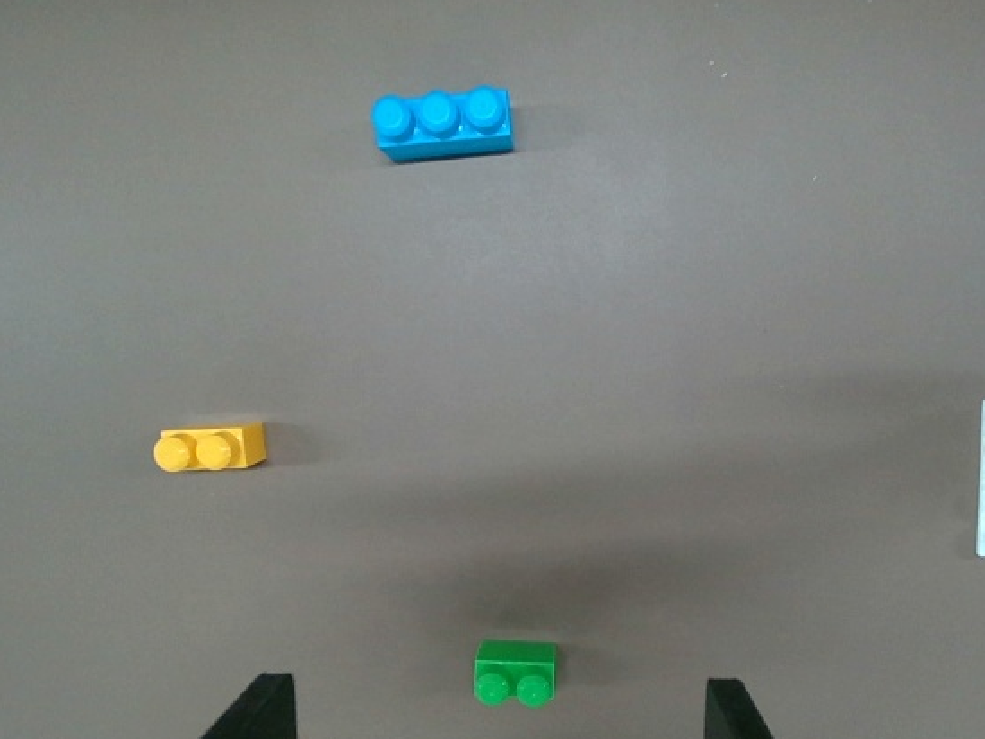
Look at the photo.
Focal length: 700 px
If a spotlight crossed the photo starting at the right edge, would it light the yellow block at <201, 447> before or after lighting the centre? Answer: after
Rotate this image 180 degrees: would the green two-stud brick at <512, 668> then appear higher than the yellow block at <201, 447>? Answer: yes
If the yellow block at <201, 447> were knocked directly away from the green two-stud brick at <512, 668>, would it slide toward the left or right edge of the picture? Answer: left
